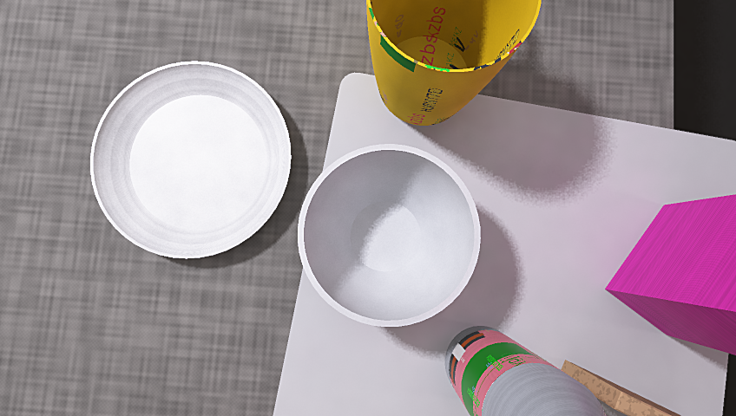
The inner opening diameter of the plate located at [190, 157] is 5.3 inches.
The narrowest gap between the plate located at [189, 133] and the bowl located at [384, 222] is 1.3 inches.
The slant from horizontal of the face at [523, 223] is 0 degrees.
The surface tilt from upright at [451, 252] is 26 degrees.
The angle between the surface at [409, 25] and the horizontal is 83 degrees.
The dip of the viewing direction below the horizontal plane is 84 degrees.
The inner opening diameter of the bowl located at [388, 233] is 3.9 inches.
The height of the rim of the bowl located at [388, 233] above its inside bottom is 2.0 inches.
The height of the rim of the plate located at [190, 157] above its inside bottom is 0.5 inches.
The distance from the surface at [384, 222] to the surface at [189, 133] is 6.1 inches.
